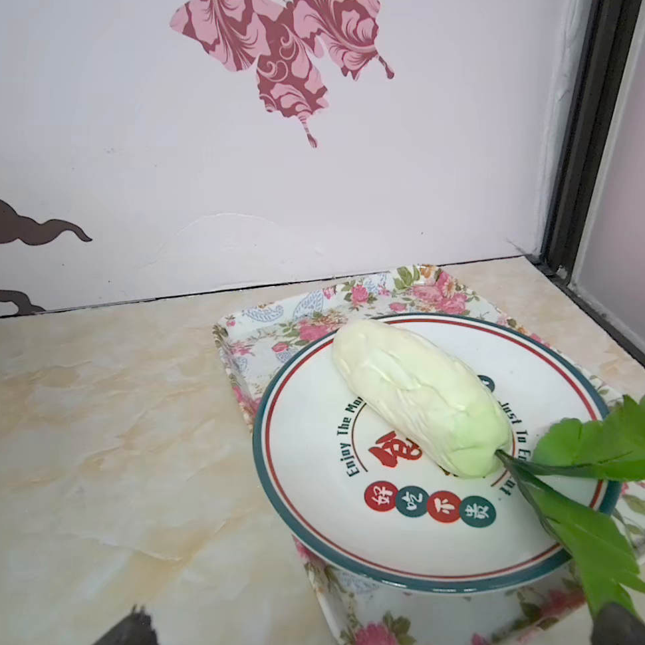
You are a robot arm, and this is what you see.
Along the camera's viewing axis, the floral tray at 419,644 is 18.8 centimeters out.
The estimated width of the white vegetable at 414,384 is 5.0 centimeters.
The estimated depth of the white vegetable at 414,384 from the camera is 25.2 centimeters.
